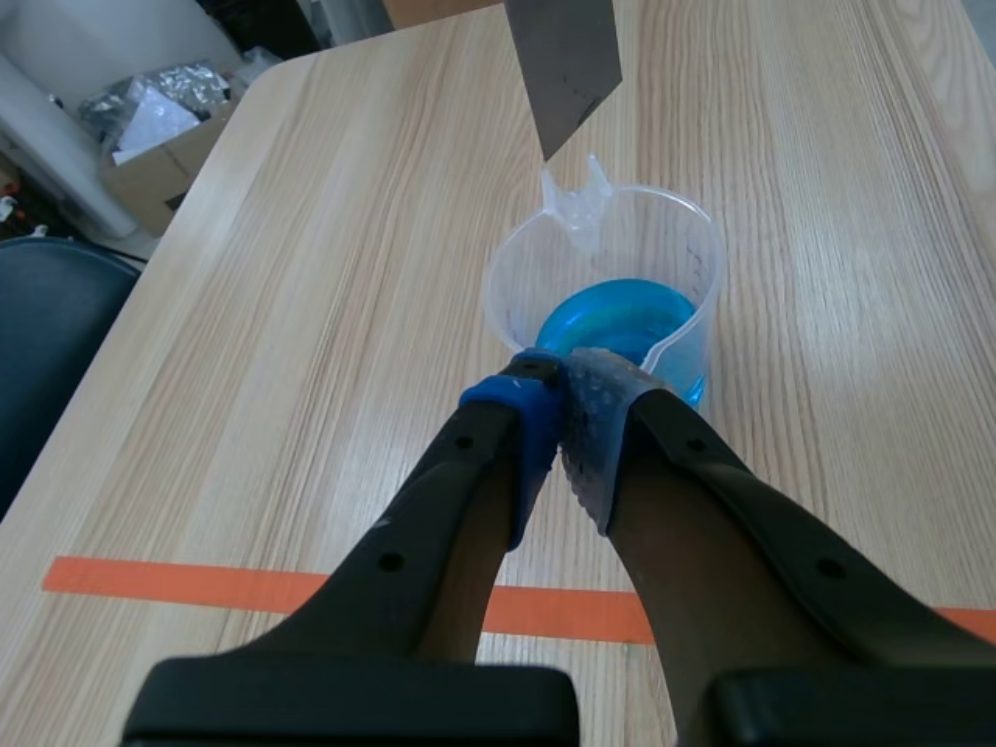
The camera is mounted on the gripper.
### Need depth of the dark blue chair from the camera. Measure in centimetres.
47.1 centimetres

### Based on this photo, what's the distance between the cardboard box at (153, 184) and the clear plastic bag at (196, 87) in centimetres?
34.0 centimetres

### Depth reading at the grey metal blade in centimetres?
16.3 centimetres

